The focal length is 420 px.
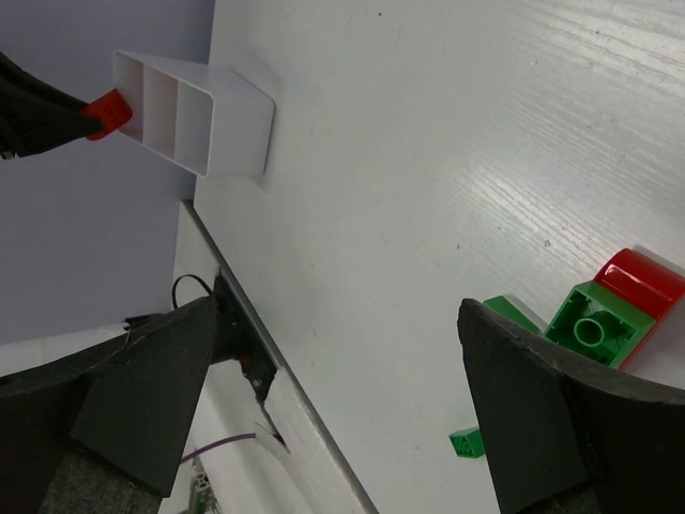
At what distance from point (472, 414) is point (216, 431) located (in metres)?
0.646

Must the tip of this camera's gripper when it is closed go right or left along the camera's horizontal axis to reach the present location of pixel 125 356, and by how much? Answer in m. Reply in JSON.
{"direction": "left", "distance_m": 0.044}

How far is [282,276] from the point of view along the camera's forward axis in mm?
507

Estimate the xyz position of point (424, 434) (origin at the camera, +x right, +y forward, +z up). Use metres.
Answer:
(0.060, 0.342, -0.146)

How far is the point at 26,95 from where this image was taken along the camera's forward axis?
41.6cm

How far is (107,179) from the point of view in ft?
2.205

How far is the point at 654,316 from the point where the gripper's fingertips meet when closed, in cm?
14.4

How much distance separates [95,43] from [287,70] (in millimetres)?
310

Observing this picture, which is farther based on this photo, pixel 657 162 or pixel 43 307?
pixel 43 307

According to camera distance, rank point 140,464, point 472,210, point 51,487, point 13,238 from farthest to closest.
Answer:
point 13,238 > point 472,210 > point 140,464 > point 51,487

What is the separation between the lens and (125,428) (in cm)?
9.1

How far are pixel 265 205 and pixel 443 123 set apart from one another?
283mm

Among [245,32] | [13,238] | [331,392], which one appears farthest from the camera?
[13,238]

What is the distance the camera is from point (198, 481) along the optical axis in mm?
879

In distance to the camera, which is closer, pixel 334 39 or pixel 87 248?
pixel 334 39

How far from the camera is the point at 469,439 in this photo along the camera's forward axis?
285 mm

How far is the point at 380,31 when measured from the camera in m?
0.325

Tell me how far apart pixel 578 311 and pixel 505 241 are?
7.6 cm

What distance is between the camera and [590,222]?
221mm

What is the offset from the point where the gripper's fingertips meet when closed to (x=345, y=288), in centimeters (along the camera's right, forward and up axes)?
(0.0, 25.7, -1.4)

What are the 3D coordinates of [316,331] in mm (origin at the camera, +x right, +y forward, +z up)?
(-37, 459, -83)

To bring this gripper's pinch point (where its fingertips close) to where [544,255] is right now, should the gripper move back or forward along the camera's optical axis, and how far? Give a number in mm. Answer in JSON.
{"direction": "forward", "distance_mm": 94}

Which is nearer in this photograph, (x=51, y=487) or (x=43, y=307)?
(x=51, y=487)

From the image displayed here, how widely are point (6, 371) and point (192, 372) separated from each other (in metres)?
0.430

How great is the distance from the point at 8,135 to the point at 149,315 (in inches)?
20.72

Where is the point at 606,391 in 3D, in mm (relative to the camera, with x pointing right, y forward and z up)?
(42, 69, -23)

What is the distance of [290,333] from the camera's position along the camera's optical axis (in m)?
0.507
